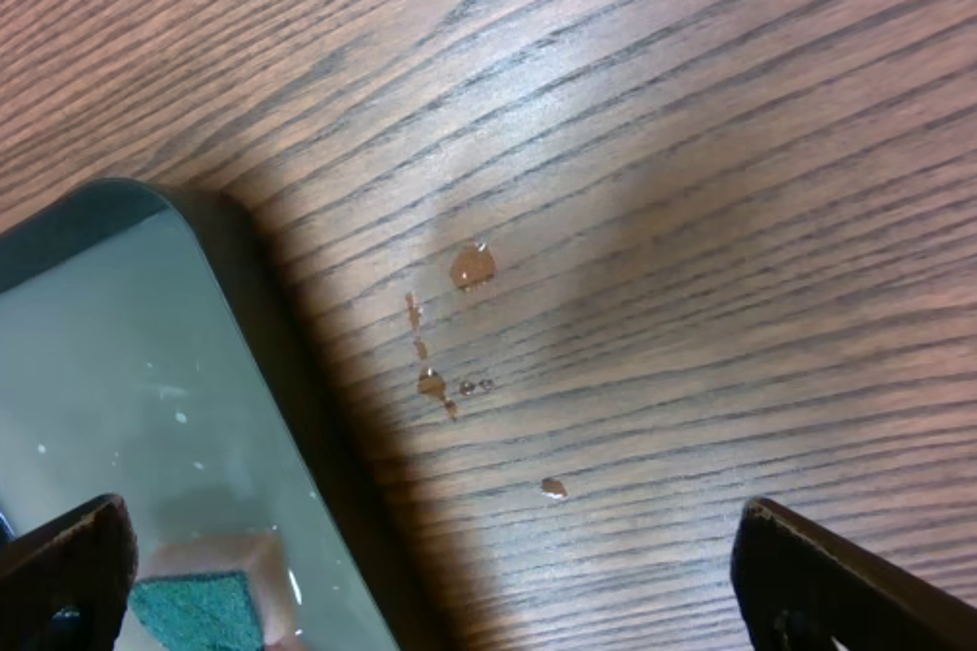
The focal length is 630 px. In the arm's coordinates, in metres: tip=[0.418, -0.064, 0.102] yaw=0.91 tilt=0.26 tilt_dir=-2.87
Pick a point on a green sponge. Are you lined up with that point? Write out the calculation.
Green sponge: at (194, 609)
Spot straight below the gripper: (505, 321)
Error right in the picture ≈ -0.102 m
Error up in the picture ≈ -0.106 m
Picture right, in the arm's axes = (cos(yaw), sin(yaw)) = (cos(0.91), sin(0.91)) = (0.614, 0.790)
Picture up, in the arm's axes = (-sin(yaw), cos(yaw)) = (-0.790, 0.614)
Move = error right × picture right + error up × picture up = -0.102 × (0.614, 0.790) + (-0.106) × (-0.790, 0.614) = (0.021, -0.146) m
Goal = tip + move = (0.418, -0.064) + (0.021, -0.146) = (0.439, -0.210) m
Distance to move = √(0.021² + (-0.146)²) = 0.148 m
Lined up (within 0.02 m)? 0.148 ≥ 0.02, so no
